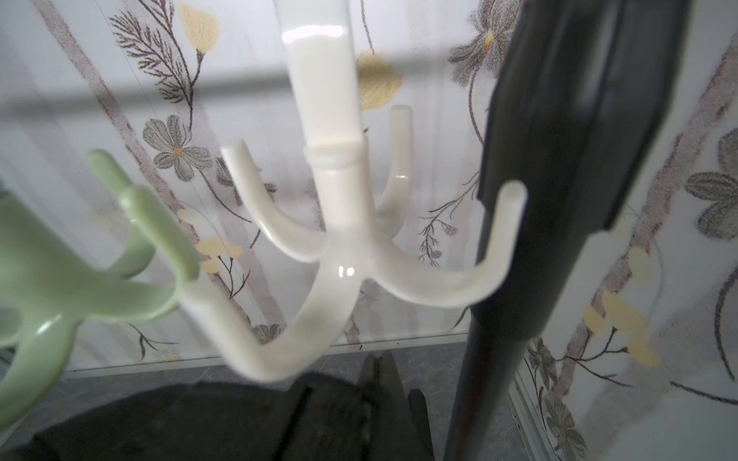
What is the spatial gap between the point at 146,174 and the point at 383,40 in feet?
1.43

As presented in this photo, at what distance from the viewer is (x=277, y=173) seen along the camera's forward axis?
452 mm

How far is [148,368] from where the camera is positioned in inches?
27.29

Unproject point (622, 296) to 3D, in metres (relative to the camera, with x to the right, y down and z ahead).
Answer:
(0.322, 0.088, 0.336)

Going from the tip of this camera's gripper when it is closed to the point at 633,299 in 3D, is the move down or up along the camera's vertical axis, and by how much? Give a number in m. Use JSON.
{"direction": "down", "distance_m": 0.038}

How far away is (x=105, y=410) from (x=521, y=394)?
2.321ft

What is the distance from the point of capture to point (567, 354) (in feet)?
1.49

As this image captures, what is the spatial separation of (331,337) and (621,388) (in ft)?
1.56

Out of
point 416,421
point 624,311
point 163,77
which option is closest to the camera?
point 624,311

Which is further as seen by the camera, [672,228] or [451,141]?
[451,141]

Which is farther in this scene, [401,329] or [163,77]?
[401,329]

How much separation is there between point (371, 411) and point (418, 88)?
15.79 inches

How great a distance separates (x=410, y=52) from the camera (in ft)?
1.19

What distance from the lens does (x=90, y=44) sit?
0.34m

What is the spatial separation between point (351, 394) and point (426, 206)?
1.459 feet

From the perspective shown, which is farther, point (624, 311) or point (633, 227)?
point (624, 311)

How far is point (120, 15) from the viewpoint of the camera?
12.88 inches

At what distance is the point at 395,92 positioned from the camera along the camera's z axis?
389 mm

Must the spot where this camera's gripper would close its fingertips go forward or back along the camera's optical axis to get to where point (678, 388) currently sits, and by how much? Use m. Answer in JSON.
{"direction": "forward", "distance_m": 0.186}

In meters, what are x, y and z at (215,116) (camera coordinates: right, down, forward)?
(-0.243, -0.153, 0.397)

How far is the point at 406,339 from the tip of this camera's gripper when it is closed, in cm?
64.6

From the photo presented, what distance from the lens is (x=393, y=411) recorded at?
0.07 meters

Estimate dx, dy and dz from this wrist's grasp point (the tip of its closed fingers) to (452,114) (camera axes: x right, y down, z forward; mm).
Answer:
(124, -211, 314)

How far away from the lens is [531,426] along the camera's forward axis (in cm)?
52.4

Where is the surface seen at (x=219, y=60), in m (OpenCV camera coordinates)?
(-0.214, -0.210, 0.358)

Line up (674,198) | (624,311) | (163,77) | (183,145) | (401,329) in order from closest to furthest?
(674,198) < (624,311) < (163,77) < (183,145) < (401,329)

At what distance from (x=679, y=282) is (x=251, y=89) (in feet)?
1.85
